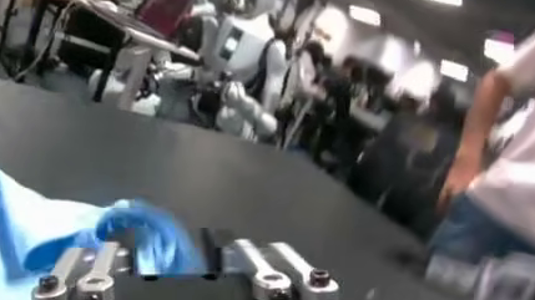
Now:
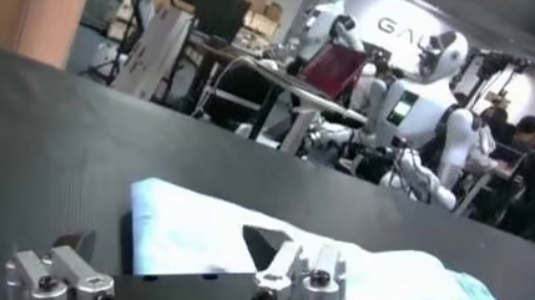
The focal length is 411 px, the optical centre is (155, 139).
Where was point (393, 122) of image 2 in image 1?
[224, 57]
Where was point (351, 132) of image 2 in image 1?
[191, 70]
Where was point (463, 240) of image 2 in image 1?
[230, 162]
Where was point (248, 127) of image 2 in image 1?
[100, 73]
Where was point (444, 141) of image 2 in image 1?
[265, 72]
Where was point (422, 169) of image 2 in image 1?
[246, 99]
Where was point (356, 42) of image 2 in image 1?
out of view
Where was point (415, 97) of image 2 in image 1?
[241, 33]
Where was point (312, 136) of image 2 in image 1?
[155, 76]
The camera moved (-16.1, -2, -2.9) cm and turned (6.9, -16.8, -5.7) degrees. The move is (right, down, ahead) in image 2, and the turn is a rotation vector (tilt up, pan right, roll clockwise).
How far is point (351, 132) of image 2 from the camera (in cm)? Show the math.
Match in image 1: (191, 70)
Lens distortion: small
Without the rotation = (191, 70) rotated by (-6.9, 16.8, 5.7) degrees = (323, 128)
Disparity in x = 323 - 351 = -28 px
Pixels from centre = 323 - 155 = 168 px
Depth = (focal length × move right - pixels from centre × move ahead) / disparity = (411 × (-16.1) - 168 × (-2.9)) / (-28) = (-6617.1 - (-487.2)) / (-28) = -6129.9 / (-28) = 218.9 cm
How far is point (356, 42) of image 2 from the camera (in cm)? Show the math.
Match in image 1: out of view, so can't triangulate
Estimated depth ≈ 268.4 cm
